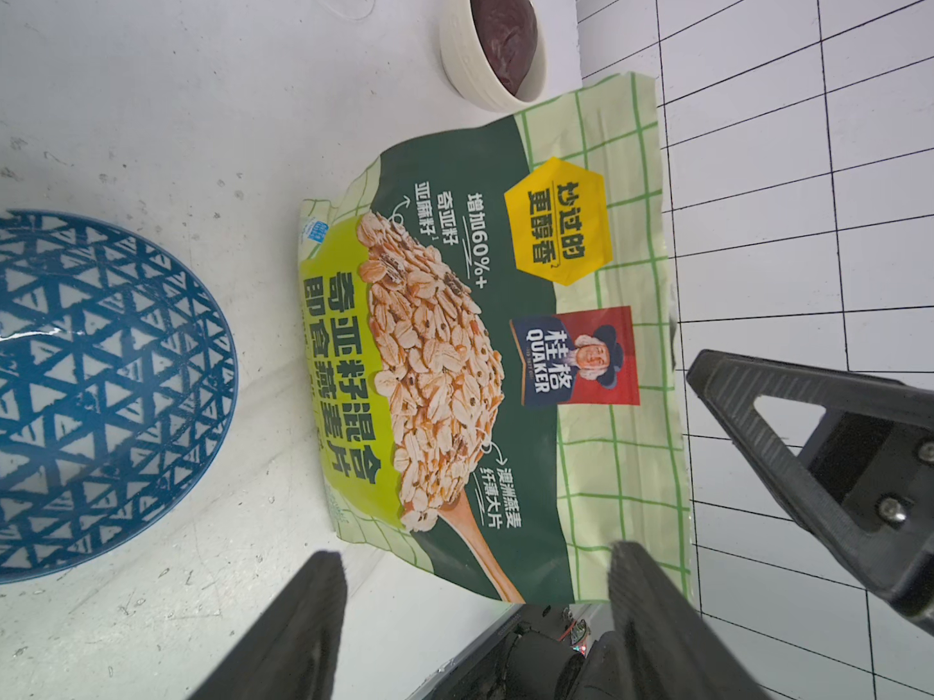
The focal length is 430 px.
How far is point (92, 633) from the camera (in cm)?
19.5
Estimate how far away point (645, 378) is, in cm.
16.9
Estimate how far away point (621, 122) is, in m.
0.166
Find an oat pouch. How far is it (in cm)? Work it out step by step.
Position in the image: (484, 267)
Opposite edges: (472, 129), (512, 600)
Apparent span = √((512 - 472)² + (600 - 129)²) = 473 px
Real span ≈ 20.5 cm
Depth = focal length × real span / apparent span = 430 × 20.5 / 473 = 18.6 cm
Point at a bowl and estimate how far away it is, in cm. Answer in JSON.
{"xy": [467, 65], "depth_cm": 34.4}
